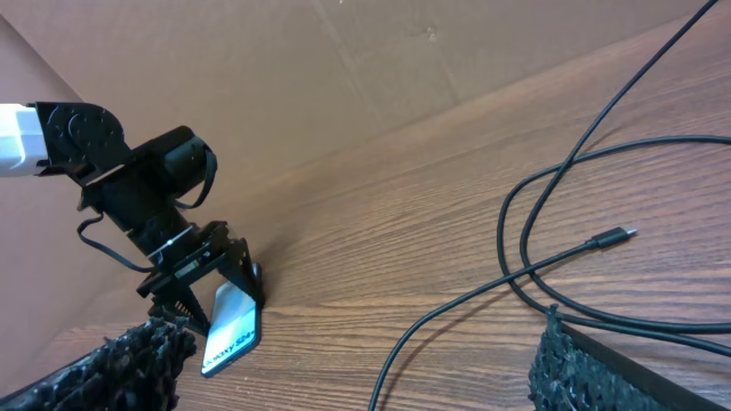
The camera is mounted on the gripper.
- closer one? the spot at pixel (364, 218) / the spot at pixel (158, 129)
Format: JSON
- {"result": "spot at pixel (364, 218)"}
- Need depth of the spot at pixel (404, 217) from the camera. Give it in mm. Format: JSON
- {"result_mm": 429}
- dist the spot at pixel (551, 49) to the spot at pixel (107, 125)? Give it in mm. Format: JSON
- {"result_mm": 546}
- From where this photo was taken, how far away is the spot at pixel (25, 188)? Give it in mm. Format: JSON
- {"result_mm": 825}
